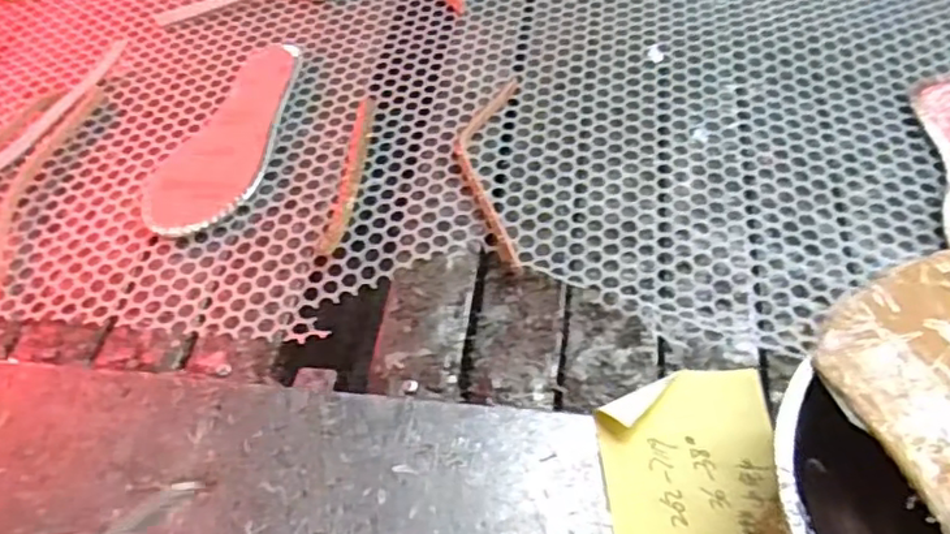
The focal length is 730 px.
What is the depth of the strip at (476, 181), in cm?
60.1
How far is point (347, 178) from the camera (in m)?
0.608
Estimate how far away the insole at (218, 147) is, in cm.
64.2
